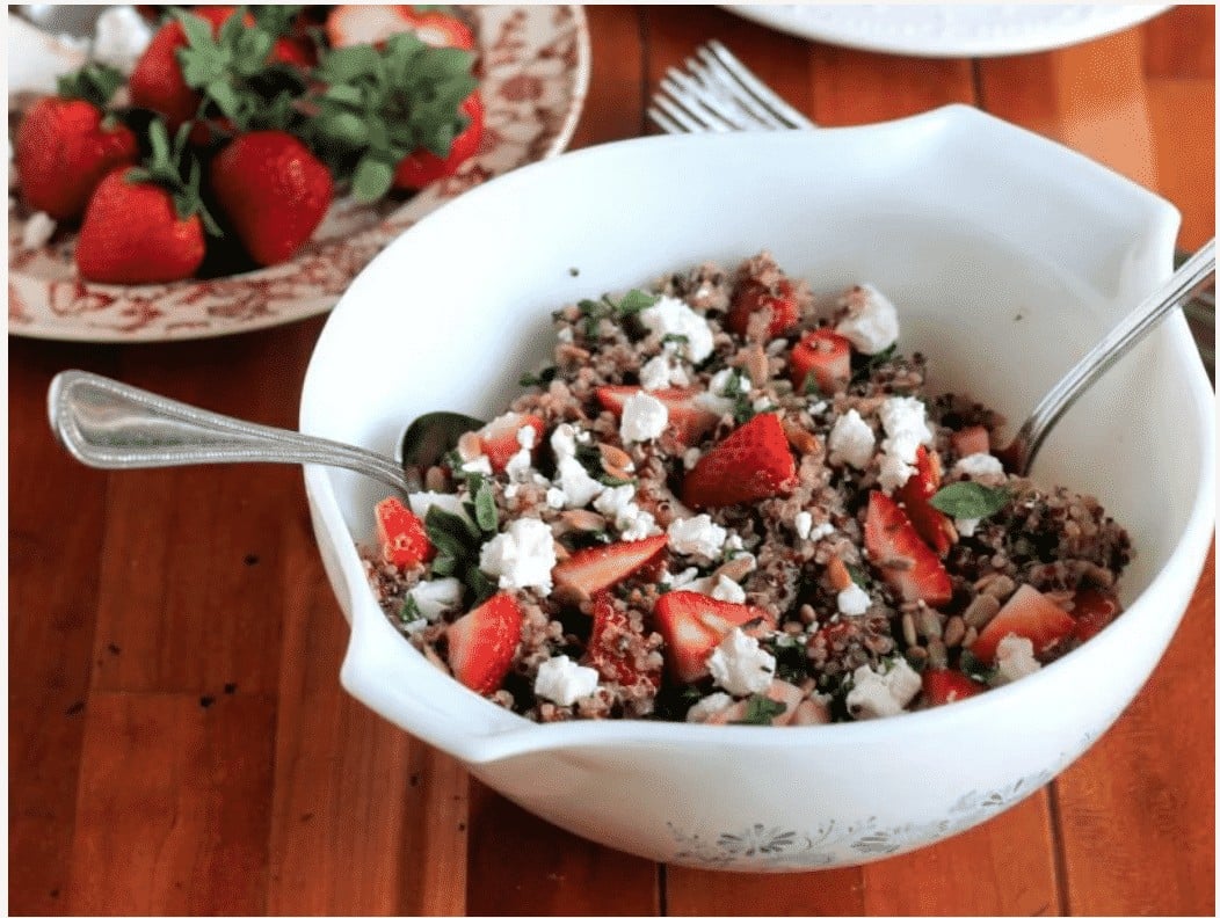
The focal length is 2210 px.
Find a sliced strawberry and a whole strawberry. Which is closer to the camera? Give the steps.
Sliced strawberry: pixel (674, 403), depth: about 52.4 cm
Whole strawberry: pixel (145, 219), depth: about 61.3 cm
Depths: 52.4 < 61.3
Closer: sliced strawberry
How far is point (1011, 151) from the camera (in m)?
0.532
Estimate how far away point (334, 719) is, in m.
0.549
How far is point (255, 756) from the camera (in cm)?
54.5
